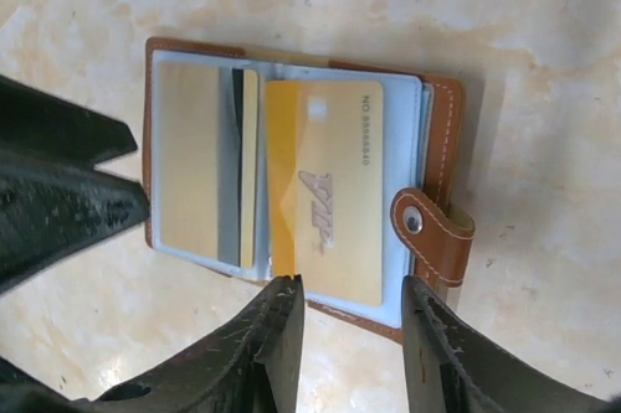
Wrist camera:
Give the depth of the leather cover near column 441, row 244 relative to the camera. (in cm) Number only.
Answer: 17.8
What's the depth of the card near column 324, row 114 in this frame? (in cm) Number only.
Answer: 20.2
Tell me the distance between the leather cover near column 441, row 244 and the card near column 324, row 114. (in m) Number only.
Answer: 0.067
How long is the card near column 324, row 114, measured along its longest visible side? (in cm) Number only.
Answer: 8.5
